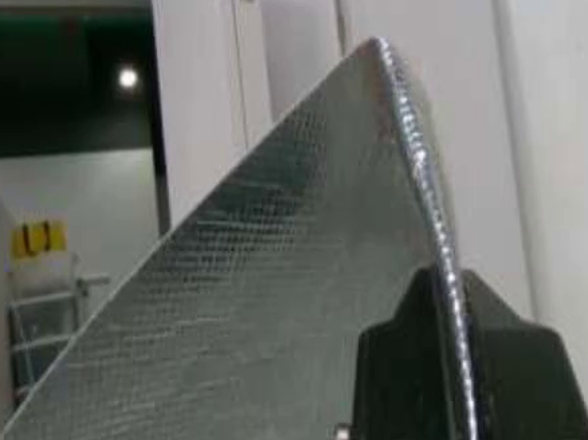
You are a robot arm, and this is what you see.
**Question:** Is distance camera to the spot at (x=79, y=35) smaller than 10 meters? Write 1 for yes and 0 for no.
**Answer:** 1

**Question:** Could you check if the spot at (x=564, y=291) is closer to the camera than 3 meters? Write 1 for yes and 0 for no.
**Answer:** 1

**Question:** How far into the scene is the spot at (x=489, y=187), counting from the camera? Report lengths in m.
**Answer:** 1.52 meters

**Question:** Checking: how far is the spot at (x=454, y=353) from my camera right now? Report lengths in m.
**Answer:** 0.11 meters

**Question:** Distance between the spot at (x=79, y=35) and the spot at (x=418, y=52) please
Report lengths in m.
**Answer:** 3.68 meters

